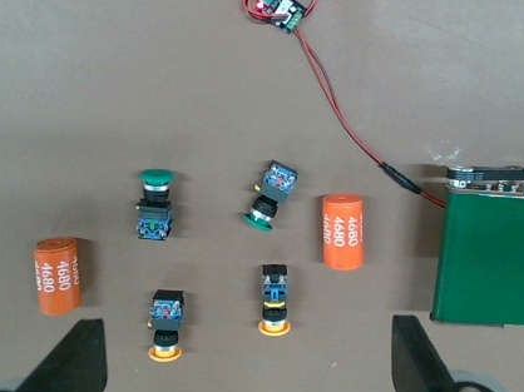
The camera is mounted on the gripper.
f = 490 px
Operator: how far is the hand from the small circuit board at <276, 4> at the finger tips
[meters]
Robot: 0.439
